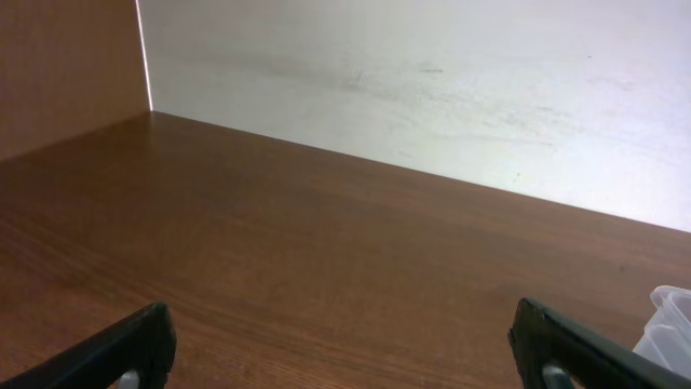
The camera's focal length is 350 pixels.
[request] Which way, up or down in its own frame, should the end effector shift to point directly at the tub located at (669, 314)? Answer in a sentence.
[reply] You'd move down.
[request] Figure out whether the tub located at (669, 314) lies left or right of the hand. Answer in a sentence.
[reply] Pretty sure it's right.
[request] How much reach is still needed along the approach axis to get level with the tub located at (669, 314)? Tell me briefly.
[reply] 10.8 centimeters.
